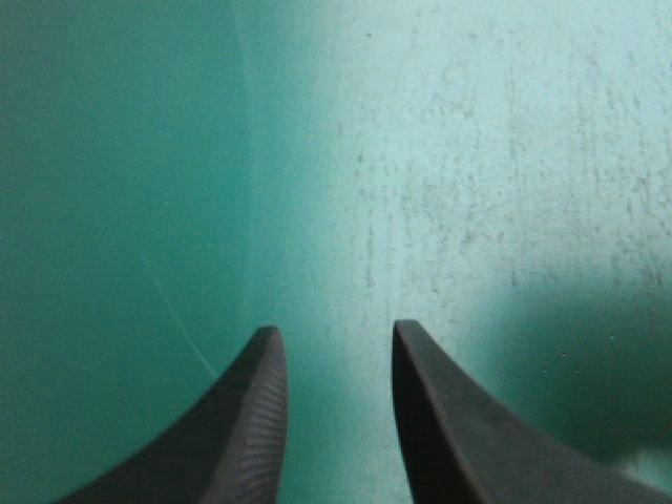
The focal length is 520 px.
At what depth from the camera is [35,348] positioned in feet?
0.916

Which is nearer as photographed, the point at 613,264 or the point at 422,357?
the point at 422,357

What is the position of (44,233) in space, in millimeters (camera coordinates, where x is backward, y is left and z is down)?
(-295, 162, 4)

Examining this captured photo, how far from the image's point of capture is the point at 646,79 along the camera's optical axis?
0.332 m

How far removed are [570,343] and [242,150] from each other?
217 millimetres

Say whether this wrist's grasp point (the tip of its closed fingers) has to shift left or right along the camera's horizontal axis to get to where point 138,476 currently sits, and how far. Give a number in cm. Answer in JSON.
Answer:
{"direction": "left", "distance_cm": 2.6}

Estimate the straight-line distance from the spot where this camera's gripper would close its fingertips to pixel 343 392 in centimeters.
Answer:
16.7

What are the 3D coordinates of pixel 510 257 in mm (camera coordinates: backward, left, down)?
(-299, -103, 18)

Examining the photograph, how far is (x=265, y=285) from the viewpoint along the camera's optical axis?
0.291m

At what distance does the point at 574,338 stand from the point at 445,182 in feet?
0.368

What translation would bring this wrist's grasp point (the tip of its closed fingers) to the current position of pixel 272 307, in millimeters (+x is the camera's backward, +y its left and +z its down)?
(-168, 34, 14)

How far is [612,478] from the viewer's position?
6.0 cm

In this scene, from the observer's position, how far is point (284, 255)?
29.6cm

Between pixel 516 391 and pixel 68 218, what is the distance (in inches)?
10.45

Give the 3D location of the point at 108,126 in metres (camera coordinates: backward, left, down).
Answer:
(-0.313, 0.133, -0.060)

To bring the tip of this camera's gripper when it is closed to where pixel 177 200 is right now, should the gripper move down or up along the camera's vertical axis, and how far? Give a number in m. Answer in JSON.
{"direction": "up", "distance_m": 0.047}

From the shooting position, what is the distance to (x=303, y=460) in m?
0.268

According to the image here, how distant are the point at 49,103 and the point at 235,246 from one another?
145 mm

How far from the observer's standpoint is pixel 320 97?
0.322m

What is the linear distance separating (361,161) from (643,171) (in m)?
0.169

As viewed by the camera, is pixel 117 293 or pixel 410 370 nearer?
pixel 410 370

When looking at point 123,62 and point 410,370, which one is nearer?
point 410,370

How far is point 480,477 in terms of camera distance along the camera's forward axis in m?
0.061

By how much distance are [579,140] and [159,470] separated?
0.318 m

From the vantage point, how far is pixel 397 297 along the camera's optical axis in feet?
0.956
